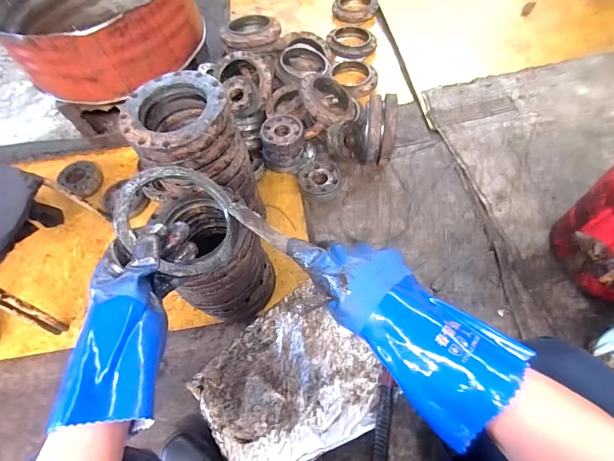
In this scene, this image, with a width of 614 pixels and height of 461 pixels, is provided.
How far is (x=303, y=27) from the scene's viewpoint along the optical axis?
1.45 m

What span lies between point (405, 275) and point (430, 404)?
11.3 centimetres

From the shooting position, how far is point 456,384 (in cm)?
27.0

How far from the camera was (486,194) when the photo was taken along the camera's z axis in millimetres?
941

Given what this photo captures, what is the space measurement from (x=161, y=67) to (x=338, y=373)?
92.7 centimetres

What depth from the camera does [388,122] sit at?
2.924 feet

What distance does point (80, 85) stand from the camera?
2.957 ft

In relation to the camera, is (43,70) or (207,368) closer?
(207,368)

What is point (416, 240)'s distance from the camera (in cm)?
89.3

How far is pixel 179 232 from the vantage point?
16.54 inches

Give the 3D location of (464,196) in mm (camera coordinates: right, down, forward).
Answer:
(445, -98, 950)

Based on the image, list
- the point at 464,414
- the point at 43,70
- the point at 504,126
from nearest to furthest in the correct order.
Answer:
the point at 464,414
the point at 43,70
the point at 504,126

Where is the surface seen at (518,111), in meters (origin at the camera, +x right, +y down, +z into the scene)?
(0.697, -0.391, 1.104)

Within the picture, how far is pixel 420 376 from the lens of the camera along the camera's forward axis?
0.28m

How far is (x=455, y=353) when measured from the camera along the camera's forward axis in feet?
0.89

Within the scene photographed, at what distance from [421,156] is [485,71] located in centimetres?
59.7

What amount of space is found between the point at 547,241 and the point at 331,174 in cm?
59.0

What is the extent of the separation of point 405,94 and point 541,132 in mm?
443

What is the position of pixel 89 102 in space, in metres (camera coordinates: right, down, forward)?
(-0.629, -0.368, 0.967)

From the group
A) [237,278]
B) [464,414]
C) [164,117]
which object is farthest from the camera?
[164,117]

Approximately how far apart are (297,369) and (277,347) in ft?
0.22

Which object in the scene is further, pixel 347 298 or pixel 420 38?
pixel 420 38

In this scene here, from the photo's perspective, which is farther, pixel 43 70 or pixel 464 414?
pixel 43 70
